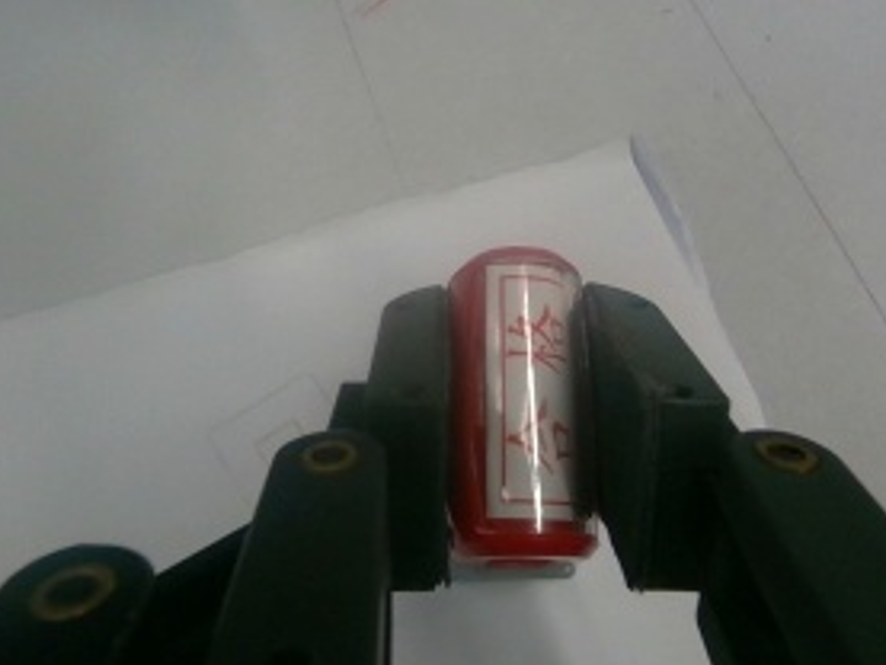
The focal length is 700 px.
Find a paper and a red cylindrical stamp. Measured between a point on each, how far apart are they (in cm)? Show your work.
Paper: at (132, 394), depth ≈ 13.8 cm
Red cylindrical stamp: at (522, 525), depth ≈ 8.6 cm
Difference across the image ≈ 7.3 cm
Depth difference = 13.8 − 8.6 = 5.2 cm
Distance = √(difference across the image² + depth difference²) = √(7.3² + 5.2²) = 9.0 cm
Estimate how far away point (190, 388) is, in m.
0.138
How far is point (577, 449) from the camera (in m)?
0.091
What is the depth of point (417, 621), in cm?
12.4
